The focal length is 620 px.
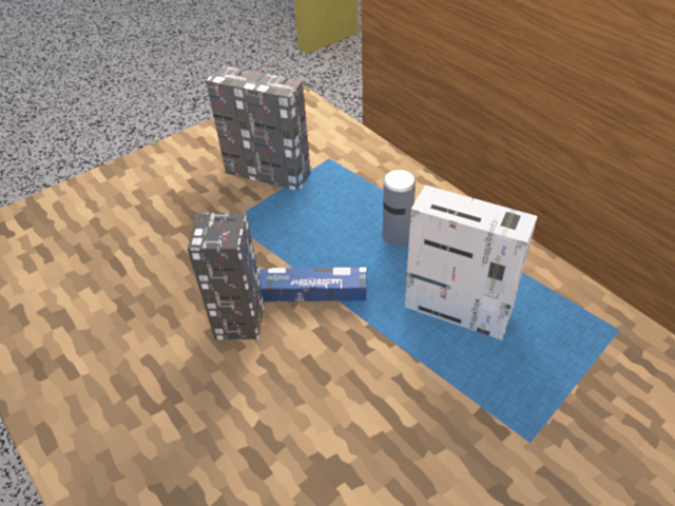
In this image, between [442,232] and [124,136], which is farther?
[124,136]

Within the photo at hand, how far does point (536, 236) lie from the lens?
54.37 inches

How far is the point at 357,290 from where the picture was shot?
0.981m

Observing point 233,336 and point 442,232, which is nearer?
point 442,232

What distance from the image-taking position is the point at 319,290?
0.983m

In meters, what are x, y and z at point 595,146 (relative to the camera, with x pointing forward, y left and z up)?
(1.134, -0.483, 0.201)

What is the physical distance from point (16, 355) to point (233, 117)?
1.726ft

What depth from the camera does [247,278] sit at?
866 mm

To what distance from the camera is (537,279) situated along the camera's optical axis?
101.7 cm

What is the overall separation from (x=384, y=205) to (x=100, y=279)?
492mm

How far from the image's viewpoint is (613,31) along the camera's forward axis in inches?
39.27

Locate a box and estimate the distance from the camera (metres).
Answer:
(227,274), 0.849 metres

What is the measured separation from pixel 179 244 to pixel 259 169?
0.213 metres

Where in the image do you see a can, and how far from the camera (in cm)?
[398, 207], 101.0 cm

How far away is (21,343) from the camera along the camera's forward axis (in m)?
0.971

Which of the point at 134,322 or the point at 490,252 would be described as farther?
the point at 134,322

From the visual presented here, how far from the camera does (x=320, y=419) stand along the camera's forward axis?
85.8 centimetres

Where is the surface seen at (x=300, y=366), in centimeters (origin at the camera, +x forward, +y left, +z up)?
(91.9, 5.5, -16.8)

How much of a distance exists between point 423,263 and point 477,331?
149 millimetres
